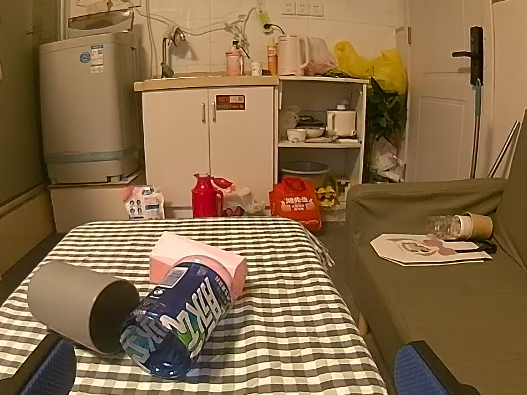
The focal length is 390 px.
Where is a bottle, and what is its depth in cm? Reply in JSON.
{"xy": [163, 334], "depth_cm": 27.9}
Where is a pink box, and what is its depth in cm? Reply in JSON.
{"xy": [173, 247], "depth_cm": 41.2}
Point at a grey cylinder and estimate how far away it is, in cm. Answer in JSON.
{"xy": [83, 303], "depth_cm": 30.7}
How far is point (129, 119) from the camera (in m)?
1.969
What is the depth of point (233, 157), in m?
2.001
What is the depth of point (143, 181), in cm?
205.9
